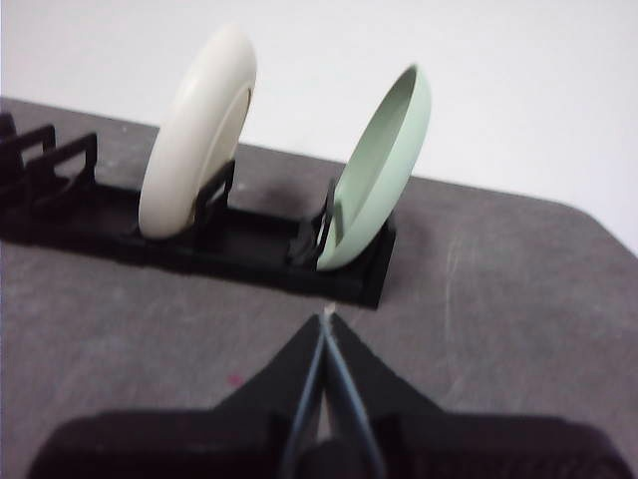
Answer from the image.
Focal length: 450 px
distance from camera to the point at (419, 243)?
0.531 meters.
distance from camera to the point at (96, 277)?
0.367 meters.
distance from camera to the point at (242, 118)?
0.425 meters.
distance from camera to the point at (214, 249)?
0.431 meters.
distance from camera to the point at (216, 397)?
0.283 meters.
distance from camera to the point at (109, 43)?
0.727 meters.
